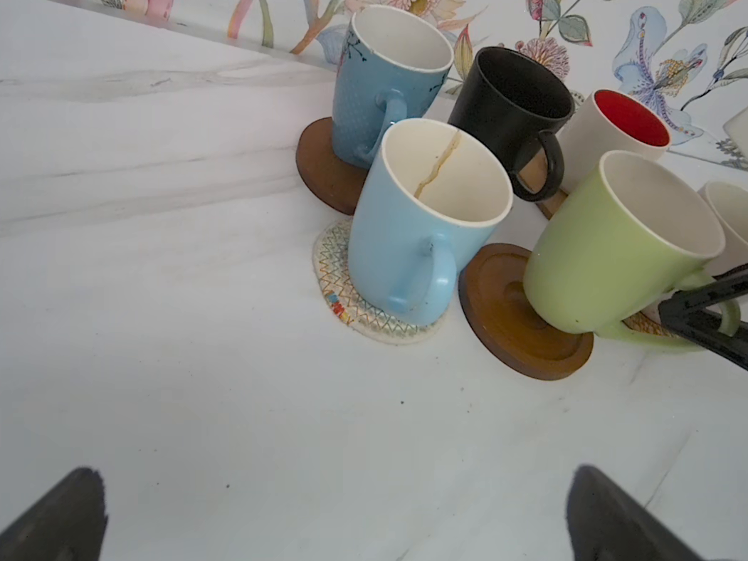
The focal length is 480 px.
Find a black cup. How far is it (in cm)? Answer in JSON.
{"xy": [507, 107], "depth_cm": 35.9}
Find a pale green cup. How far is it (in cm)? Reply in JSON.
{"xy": [630, 240], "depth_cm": 27.0}
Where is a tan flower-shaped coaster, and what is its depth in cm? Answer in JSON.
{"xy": [374, 323], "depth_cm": 32.3}
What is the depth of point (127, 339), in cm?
27.4
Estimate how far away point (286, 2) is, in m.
0.51
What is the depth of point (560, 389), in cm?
34.3
